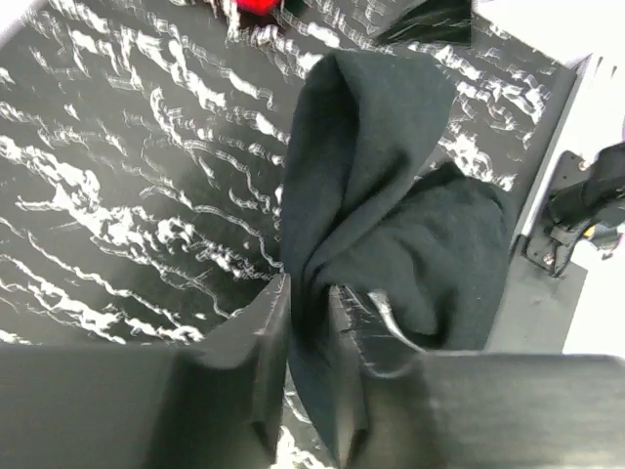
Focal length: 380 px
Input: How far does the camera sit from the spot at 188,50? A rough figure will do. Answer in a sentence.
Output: It's about 53 centimeters away.
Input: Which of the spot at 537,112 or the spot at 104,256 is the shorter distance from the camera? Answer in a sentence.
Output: The nearer one is the spot at 104,256.
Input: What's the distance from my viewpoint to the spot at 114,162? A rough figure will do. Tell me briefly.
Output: Around 48 centimeters.
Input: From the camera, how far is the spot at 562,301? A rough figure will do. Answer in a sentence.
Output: It's roughly 54 centimeters from the lens.
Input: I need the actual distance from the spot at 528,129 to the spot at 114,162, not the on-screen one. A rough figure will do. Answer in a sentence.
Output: It comes to 61 centimeters.
